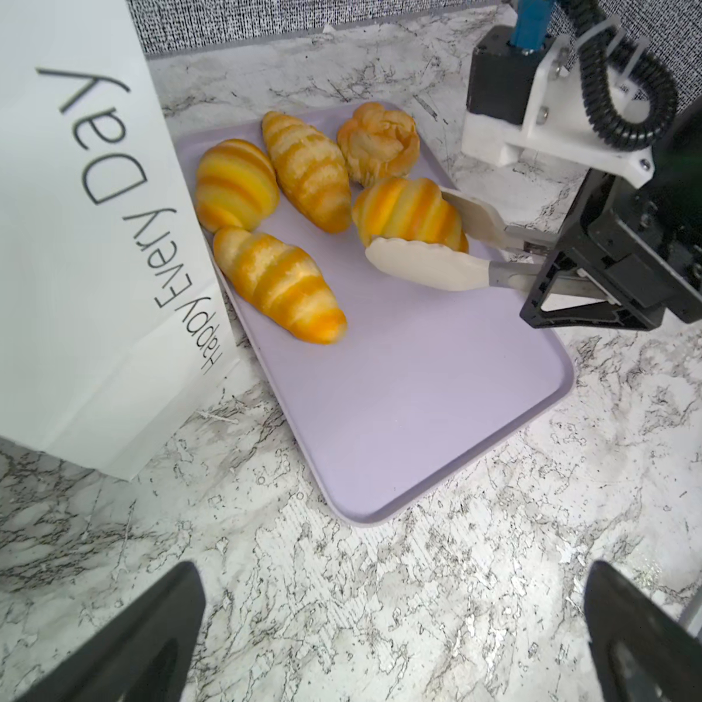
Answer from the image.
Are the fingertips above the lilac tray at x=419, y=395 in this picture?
no
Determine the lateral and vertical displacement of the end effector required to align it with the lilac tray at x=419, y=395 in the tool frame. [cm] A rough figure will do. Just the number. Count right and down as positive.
[3, 9]
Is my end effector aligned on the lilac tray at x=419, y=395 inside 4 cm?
no
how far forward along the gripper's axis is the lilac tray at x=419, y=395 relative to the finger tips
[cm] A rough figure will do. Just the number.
23
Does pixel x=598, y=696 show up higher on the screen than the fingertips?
no
